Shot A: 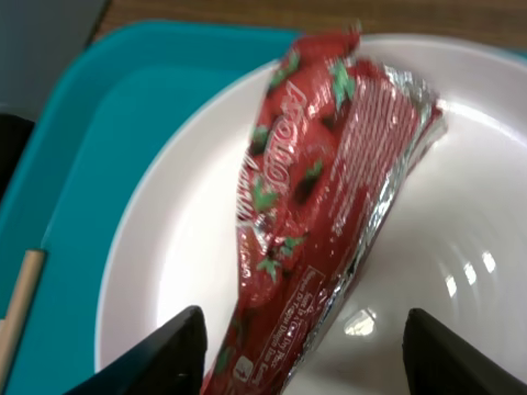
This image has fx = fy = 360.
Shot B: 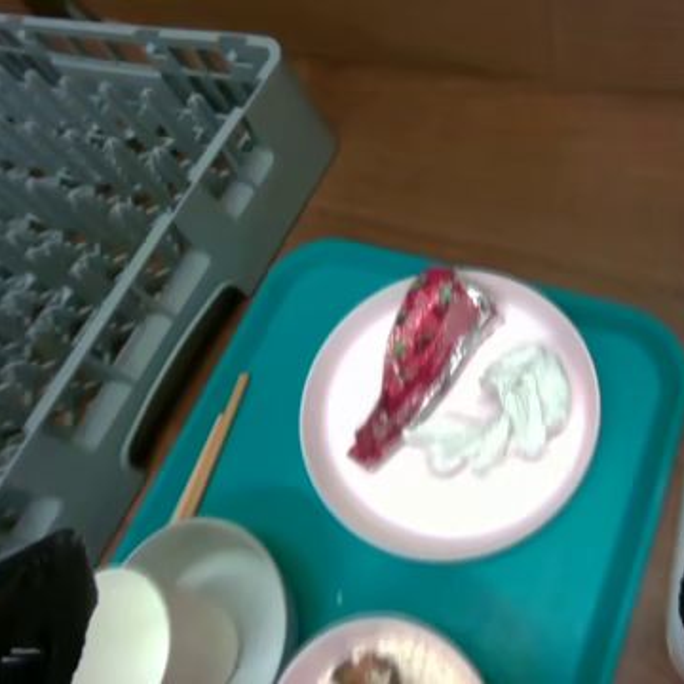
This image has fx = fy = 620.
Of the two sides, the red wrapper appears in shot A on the right.
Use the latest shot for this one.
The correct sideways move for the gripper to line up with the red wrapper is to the right.
